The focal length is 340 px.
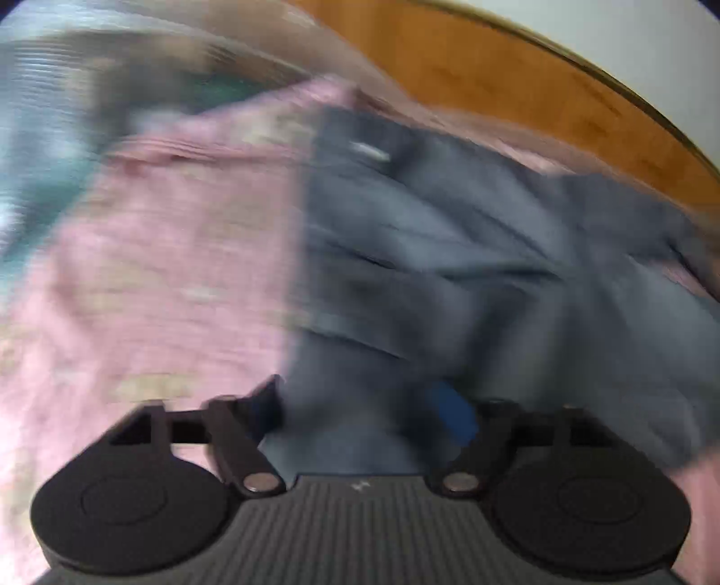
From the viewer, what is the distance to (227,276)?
20.4 cm

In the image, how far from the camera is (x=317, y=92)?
0.396 m

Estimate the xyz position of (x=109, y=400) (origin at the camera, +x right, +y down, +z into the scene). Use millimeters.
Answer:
(-134, 52, 135)

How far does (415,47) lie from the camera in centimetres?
41.4

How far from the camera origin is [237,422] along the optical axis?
8.3cm

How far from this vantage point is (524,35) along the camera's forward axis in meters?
0.367

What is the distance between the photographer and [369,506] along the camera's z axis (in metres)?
0.053

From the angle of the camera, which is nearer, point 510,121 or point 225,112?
point 225,112

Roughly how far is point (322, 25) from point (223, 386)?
0.518m

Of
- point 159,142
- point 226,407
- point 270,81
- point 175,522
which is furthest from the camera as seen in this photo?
point 270,81

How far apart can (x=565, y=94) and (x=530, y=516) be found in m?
0.654

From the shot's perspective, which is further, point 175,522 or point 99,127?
point 99,127

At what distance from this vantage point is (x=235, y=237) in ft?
0.751

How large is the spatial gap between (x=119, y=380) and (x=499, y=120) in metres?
0.631

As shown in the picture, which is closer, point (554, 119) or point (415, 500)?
point (415, 500)

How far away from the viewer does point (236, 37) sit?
1.169ft

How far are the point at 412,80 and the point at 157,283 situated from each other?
0.496 meters

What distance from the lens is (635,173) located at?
51.0 centimetres

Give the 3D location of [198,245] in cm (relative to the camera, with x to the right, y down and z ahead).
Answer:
(-11.7, -4.0, 21.8)

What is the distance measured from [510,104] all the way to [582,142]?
17.5 cm

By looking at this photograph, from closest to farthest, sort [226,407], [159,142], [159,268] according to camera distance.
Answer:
[226,407], [159,268], [159,142]

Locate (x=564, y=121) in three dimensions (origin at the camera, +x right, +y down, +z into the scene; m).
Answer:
(0.378, -0.336, 0.473)

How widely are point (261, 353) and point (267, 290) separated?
46 mm
